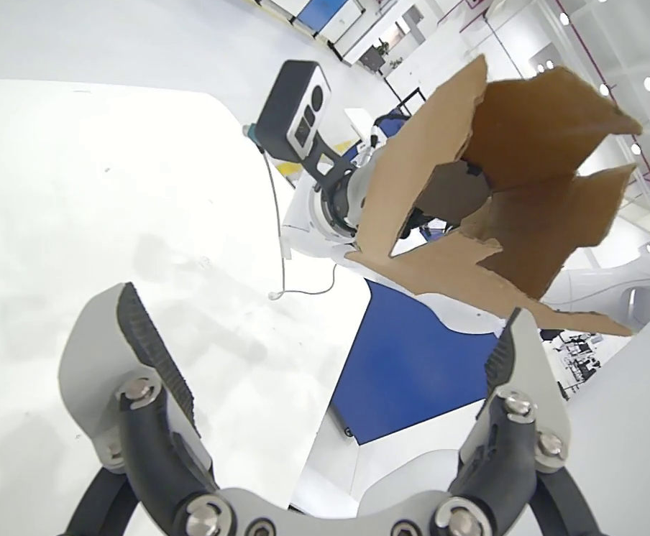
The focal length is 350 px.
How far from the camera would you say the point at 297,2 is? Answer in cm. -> 531.8 cm
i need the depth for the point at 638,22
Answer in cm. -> 484.3 cm
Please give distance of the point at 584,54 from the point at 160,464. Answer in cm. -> 878.3 cm
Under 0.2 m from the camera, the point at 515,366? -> yes
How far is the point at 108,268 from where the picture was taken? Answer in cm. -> 37.6 cm
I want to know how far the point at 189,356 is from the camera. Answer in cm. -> 38.8 cm
